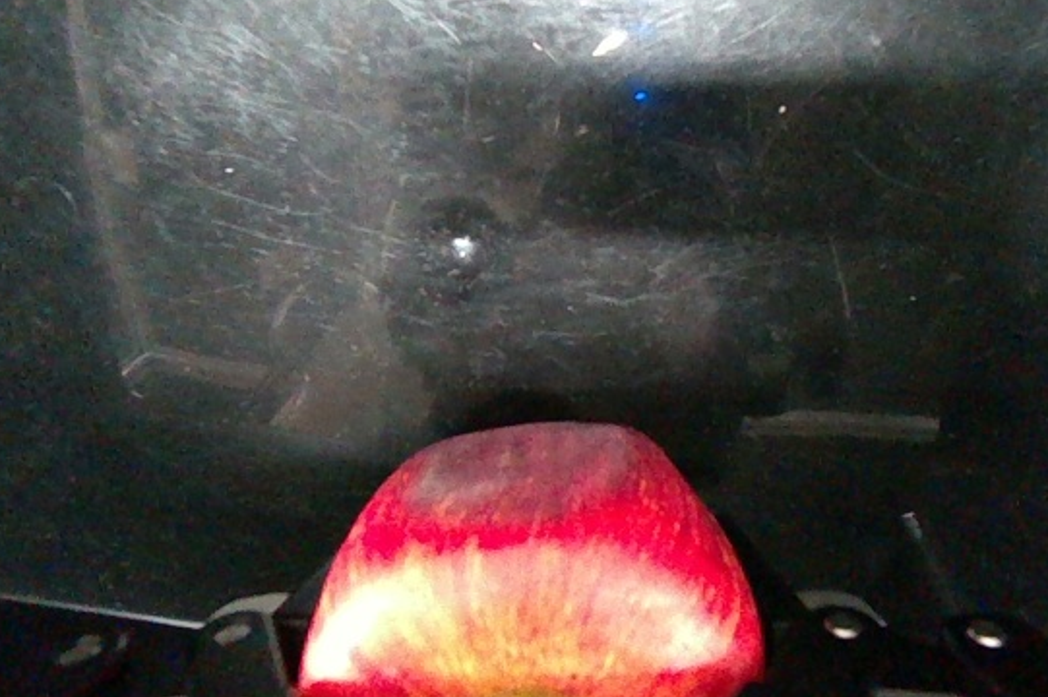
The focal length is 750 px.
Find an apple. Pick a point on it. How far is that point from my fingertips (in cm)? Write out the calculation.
Where the fingertips would meet: at (553, 539), depth ≈ 16.4 cm
Apple: at (537, 568), depth ≈ 9.3 cm
Forward = object depth − fingertip depth = 9.3 − 16.4 = -7.1 cm
Right of the fingertips ≈ 0.3 cm
Down from the fingertips ≈ -2.4 cm
Straight-line distance = √(forward² + right² + down²) = √((-7.1)² + 0.3² + (-2.4)²) = 7.5 cm
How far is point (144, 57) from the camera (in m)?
0.141
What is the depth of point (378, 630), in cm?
9.1
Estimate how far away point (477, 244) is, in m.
0.148
